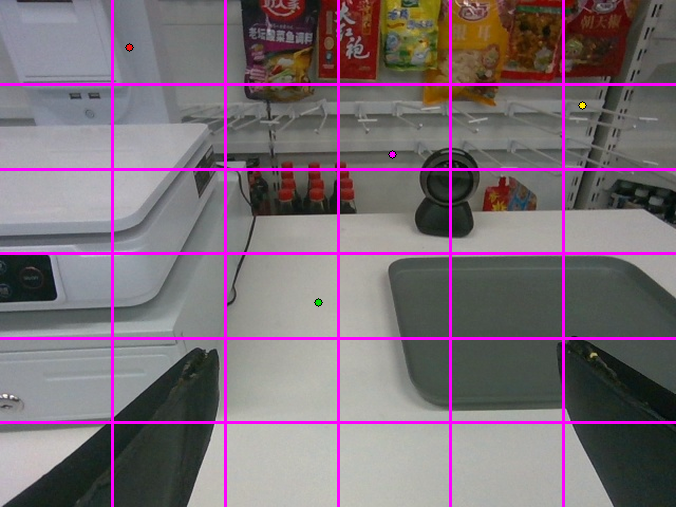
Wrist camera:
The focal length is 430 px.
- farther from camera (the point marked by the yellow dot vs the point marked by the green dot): point marked by the yellow dot
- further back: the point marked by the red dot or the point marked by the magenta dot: point marked by the magenta dot
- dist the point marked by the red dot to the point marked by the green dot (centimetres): 40.7
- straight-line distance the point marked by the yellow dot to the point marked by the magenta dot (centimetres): 50.9
